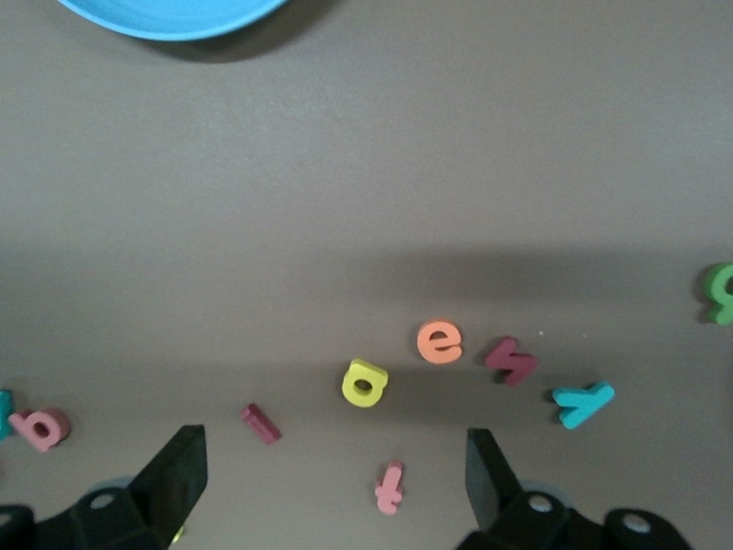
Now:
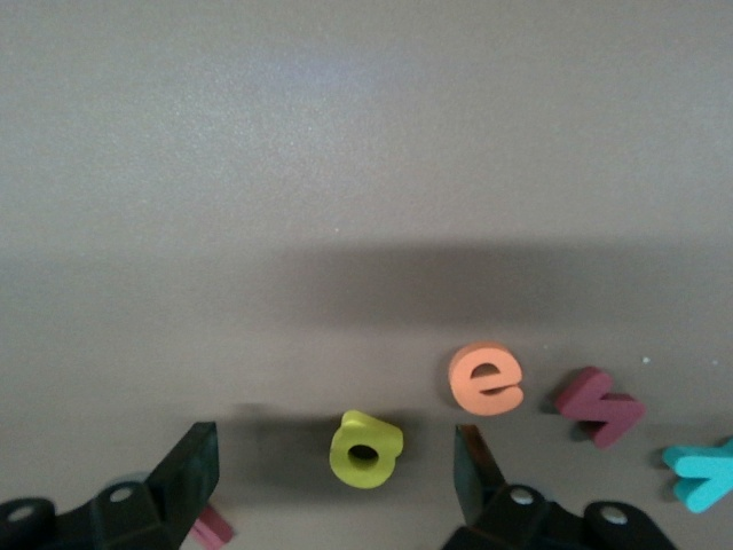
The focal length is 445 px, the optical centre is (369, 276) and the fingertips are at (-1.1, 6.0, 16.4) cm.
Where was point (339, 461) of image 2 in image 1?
[348, 390]
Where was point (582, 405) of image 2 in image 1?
[499, 359]
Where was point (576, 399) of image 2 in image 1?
[495, 355]
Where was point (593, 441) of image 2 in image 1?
[506, 382]
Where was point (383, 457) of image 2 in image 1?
[375, 388]
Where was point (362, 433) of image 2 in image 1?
[363, 373]
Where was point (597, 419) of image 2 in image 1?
[508, 368]
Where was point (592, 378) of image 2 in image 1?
[506, 343]
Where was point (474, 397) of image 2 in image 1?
[431, 351]
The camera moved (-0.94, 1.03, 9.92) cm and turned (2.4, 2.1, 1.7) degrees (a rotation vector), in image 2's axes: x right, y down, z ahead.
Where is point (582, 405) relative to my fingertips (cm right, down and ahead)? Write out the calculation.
Match in image 1: (499, 359)
Lens distortion: small
Corrected for the turn = (499, 359) rotated by (-2.4, -2.1, -1.7) degrees = (485, 374)
Parallax in x = 485 − 582 = -97 px
Pixels from centre = 485 − 369 = 116 px
Depth = (focal length × move right − pixels from centre × move ahead) ÷ parallax = (445 × (-0.94) − 116 × 9.92) ÷ (-97) = (-418.3 − 1150.72) ÷ (-97) = -1569.02 ÷ (-97) = 16.2 cm
Right of the camera = (x − centre x) × depth ÷ focal length = (582 − 369) × 16.2 ÷ 445 = 7.8 cm
Down from the camera = (y − centre y) × depth ÷ focal length = (405 − 276) × 16.2 ÷ 445 = 4.7 cm
Offset = (right, down, depth) − fingertips = (7.8, 4.7, 16.2) − (-1.1, 6.0, 16.4) = (8.9, -1.3, -0.2) cm
Would the fingertips close on that exact spot? no
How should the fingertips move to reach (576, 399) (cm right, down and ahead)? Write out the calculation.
Match in image 1: (495, 355)
Lens distortion: small
Corrected for the turn = (495, 355) rotated by (-2.4, -2.1, -1.7) degrees = (481, 370)
Parallax in x = 481 − 576 = -95 px
Pixels from centre = 481 − 369 = 112 px
Depth = (focal length × move right − pixels from centre × move ahead) ÷ parallax = (445 × (-0.94) − 112 × 9.92) ÷ (-95) = (-418.3 − 1111.04) ÷ (-95) = -1529.34 ÷ (-95) = 16.1 cm
Right of the camera = (x − centre x) × depth ÷ focal length = (576 − 369) × 16.1 ÷ 445 = 7.5 cm
Down from the camera = (y − centre y) × depth ÷ focal length = (399 − 276) × 16.1 ÷ 445 = 4.5 cm
Offset = (right, down, depth) − fingertips = (7.5, 4.5, 16.1) − (-1.1, 6.0, 16.4) = (8.6, -1.5, -0.3) cm
Would the fingertips close on that exact spot? no
